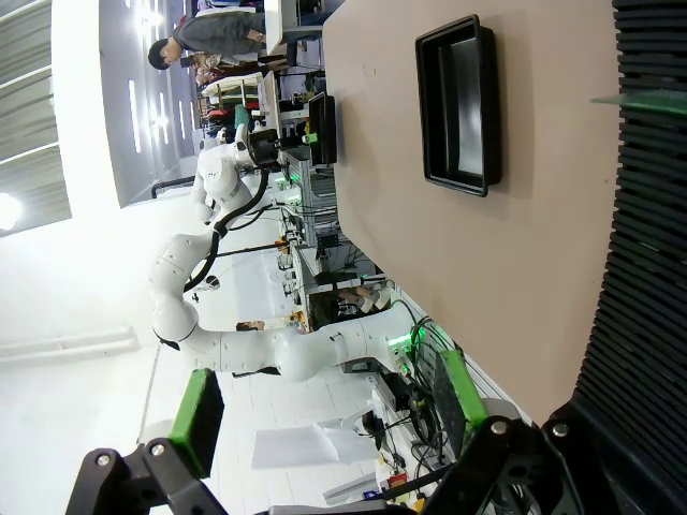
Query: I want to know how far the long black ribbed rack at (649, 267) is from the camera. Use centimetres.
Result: 20.8 centimetres
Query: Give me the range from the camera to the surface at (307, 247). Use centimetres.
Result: 308.7 centimetres
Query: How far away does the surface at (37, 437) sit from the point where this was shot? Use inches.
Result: 106.6 inches
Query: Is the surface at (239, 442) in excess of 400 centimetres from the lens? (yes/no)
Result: no
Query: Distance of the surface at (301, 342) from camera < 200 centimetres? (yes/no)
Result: yes
